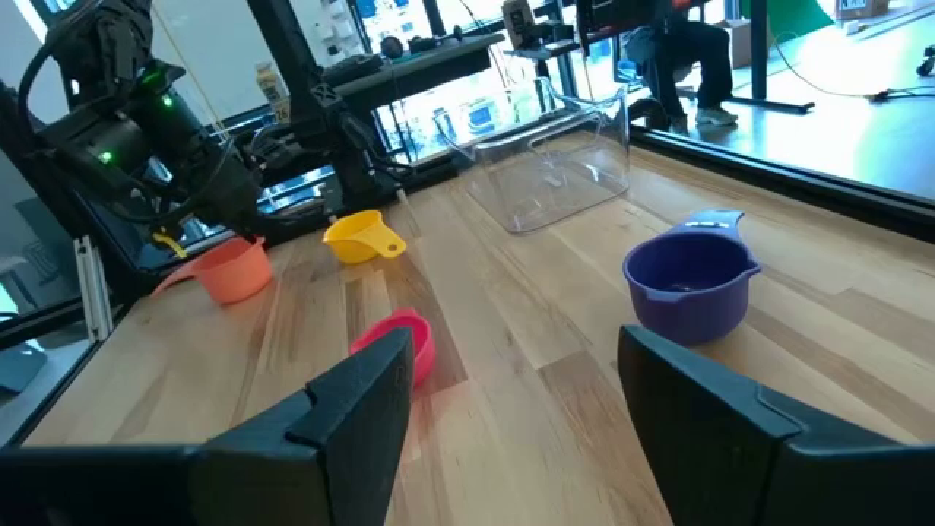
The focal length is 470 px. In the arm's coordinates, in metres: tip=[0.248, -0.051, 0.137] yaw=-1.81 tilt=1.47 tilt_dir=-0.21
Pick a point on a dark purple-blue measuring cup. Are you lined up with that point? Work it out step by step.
Dark purple-blue measuring cup: at (690, 269)
Spot straight below the gripper: below the image
Gap right in the image: about 0.107 m
Gap up in the image: about 0.209 m
Image right, in the arm's axes = (cos(yaw), sin(yaw)) = (cos(-1.81), sin(-1.81)) = (-0.237, -0.972)
Image up, in the arm's axes = (-sin(yaw), cos(yaw)) = (0.972, -0.237)
Move = gap right * image right + gap up * image up = 0.107 * (-0.237, -0.972) + 0.209 * (0.972, -0.237) = (0.178, -0.154) m
New position = tip + move = (0.248, -0.051) + (0.178, -0.154) = (0.426, -0.205) m
Distance to move = sqrt(0.178^2 + (-0.154)^2) = 0.235 m
Lined up (within 0.02 m)? 0.235 >= 0.02, so no
